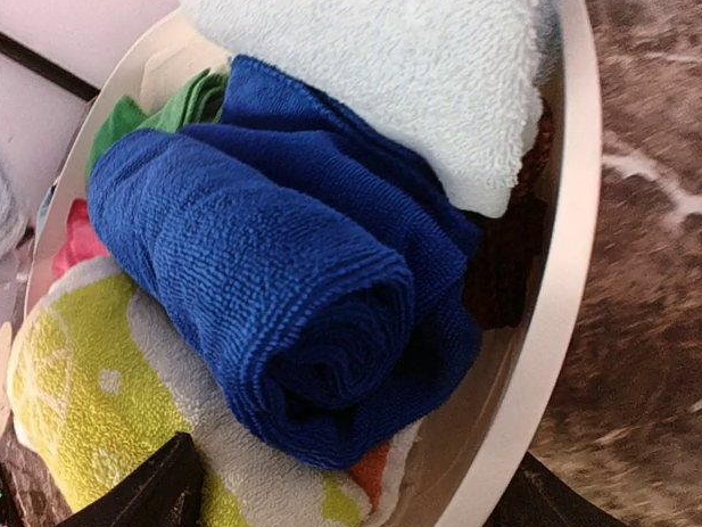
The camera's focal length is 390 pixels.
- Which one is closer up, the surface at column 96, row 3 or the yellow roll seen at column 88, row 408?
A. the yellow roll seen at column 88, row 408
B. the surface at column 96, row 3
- A
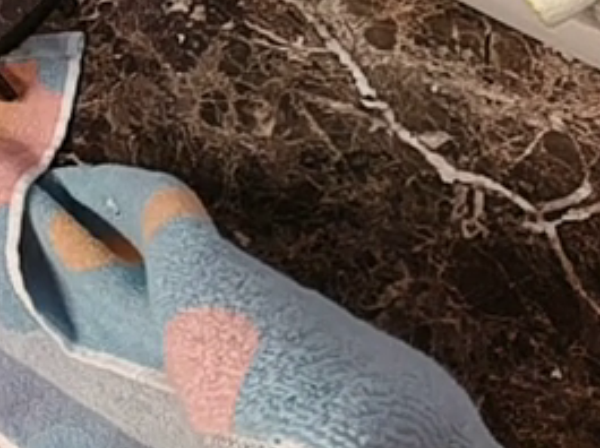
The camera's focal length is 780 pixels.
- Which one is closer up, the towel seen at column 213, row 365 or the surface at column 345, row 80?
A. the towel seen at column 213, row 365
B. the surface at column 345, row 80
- A
